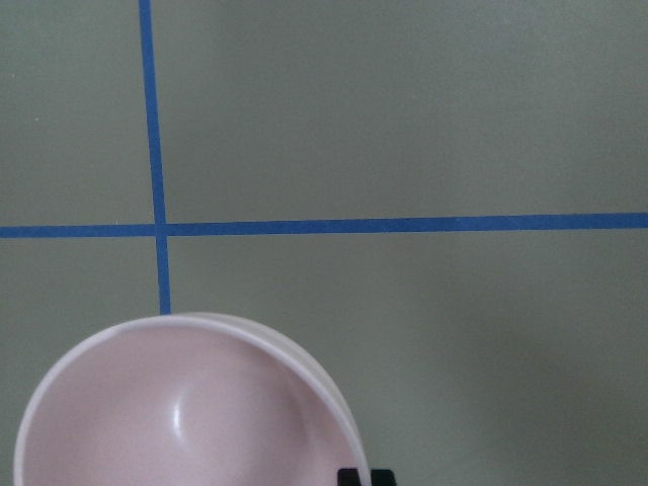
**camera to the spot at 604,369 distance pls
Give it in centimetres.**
About 31.1 centimetres

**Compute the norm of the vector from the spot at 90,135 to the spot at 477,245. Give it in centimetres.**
About 31.5 centimetres

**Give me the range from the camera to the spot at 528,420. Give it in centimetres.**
About 32.4 centimetres

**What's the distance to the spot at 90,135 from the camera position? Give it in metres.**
About 0.381 metres

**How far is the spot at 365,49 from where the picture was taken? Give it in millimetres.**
About 328 millimetres

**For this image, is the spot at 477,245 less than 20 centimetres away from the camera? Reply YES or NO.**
NO

